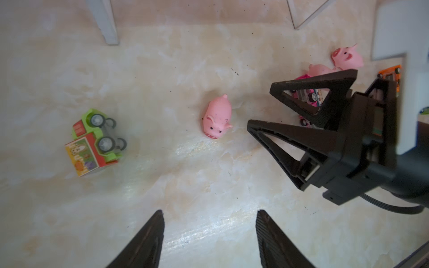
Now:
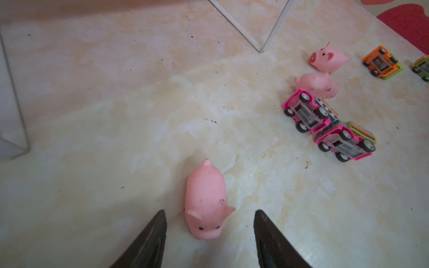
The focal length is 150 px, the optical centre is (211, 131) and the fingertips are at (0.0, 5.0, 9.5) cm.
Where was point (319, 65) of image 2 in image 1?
[336, 61]
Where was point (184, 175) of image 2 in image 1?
[207, 101]
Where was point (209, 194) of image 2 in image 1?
[221, 113]
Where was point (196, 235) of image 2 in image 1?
[207, 131]
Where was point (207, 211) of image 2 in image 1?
[217, 120]
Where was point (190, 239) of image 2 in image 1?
[201, 134]
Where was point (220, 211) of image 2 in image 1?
[224, 124]
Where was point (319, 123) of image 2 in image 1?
[307, 104]
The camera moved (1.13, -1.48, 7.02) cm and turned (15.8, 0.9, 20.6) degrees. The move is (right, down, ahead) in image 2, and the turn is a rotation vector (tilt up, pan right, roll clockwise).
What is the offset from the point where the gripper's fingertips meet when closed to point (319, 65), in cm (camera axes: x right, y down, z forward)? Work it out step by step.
Match in image 1: (336, 61)
Lens distortion: small, but non-square pixels can throw off triangulation
Estimated depth ≈ 23.4 cm
Right of the camera ≈ 16.8 cm
Down from the camera ≈ -9.6 cm
From the fingertips = (right, down, depth) - fingertips = (16.8, -9.6, 23.4) - (0.0, 5.0, 9.5) = (16.8, -14.6, 13.9) cm
Would closing now pinch that exact spot? no
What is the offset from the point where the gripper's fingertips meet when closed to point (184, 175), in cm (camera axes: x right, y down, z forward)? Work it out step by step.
Match in image 1: (207, 101)
Lens distortion: small, but non-square pixels can throw off triangulation
Estimated depth ≈ 12.9 cm
Right of the camera ≈ -2.3 cm
Down from the camera ≈ 3.6 cm
From the fingertips = (right, down, depth) - fingertips = (-2.3, 3.6, 12.9) - (0.0, 5.0, 9.5) = (-2.3, -1.4, 3.4) cm
Would closing now pinch that exact spot? no
